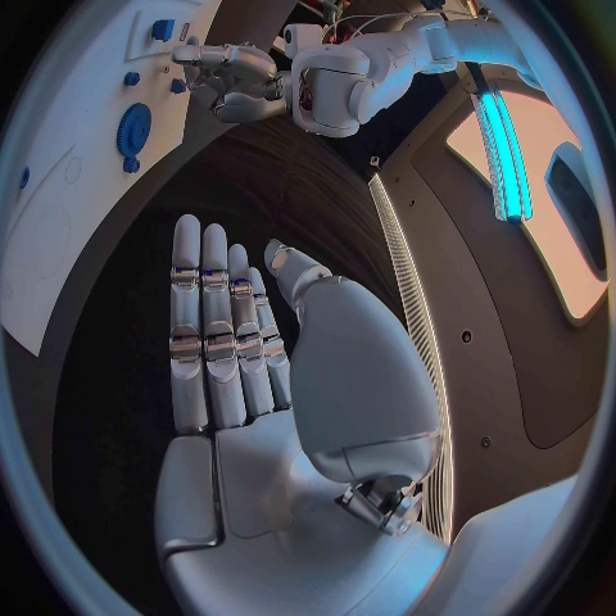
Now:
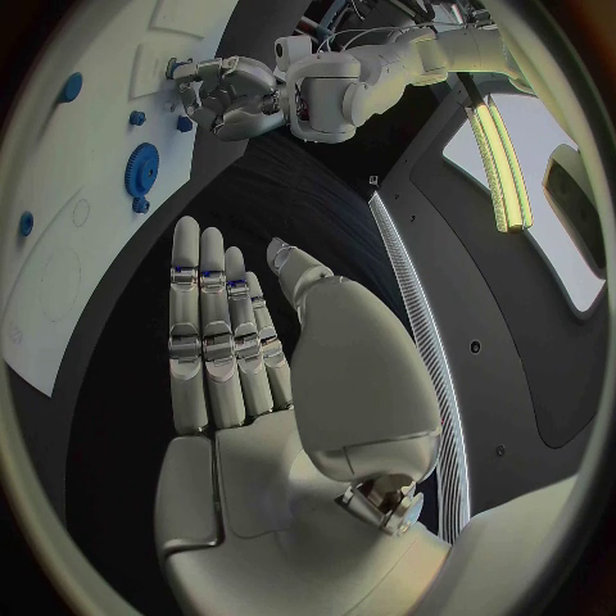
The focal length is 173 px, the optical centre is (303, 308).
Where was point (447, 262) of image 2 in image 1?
[444, 250]
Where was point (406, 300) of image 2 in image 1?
[400, 286]
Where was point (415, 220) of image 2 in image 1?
[414, 205]
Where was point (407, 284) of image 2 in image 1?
[402, 268]
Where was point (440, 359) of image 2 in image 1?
[431, 347]
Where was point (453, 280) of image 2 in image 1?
[449, 269]
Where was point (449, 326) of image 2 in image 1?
[442, 314]
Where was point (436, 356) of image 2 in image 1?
[427, 342]
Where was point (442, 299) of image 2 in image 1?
[436, 287]
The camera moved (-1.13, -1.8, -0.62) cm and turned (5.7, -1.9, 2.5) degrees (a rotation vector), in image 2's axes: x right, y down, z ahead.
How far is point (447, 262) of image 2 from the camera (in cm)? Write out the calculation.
Same point in image 1: (444, 250)
Lens distortion: too large to triangulate
Depth ≈ 128.0 cm
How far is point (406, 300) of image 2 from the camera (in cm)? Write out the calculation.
Same point in image 1: (400, 286)
Lens distortion: too large to triangulate
Depth ≈ 151.1 cm
